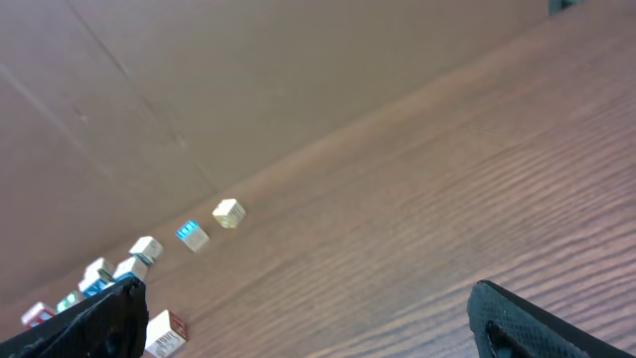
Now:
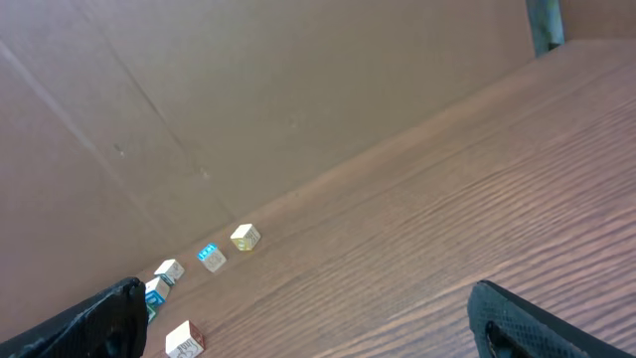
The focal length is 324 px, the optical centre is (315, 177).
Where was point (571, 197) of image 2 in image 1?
[600, 180]
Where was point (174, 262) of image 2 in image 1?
[151, 239]
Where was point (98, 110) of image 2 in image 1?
[50, 67]
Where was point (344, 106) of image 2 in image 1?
[337, 68]
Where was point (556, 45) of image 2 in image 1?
[570, 3]
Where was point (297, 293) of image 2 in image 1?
[288, 280]
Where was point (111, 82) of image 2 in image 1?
[63, 32]
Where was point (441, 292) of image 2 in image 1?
[453, 287]
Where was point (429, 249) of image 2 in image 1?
[437, 235]
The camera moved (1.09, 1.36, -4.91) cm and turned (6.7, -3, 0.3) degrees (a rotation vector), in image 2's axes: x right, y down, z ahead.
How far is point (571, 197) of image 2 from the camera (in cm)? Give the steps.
In image 1: (600, 180)
Lens distortion: small
Without the rotation = (600, 180) rotated by (-6.7, 3, -0.3) degrees = (634, 218)
Shift in x = 634 - 571 = 63 px
Pixels from centre = 634 - 315 = 319 px
Depth = (focal length × move right - pixels from centre × move ahead) / shift = (324 × 1.09 - 319 × (-4.91)) / 63 = (353.16 - (-1566.29)) / 63 = 1919.45 / 63 = 30.5 cm
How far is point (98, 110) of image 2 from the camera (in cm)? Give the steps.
In image 1: (50, 67)
Lens distortion: small
Without the rotation = (50, 67) rotated by (-6.7, 3, -0.3) degrees = (84, 112)
Shift in x = 84 - 98 = -14 px
Pixels from centre = 84 - 315 = -231 px
Depth = (focal length × move right - pixels from centre × move ahead) / shift = (324 × 1.09 - (-231) × (-4.91)) / (-14) = (353.16 - 1134.21) / (-14) = -781.05 / (-14) = 55.8 cm
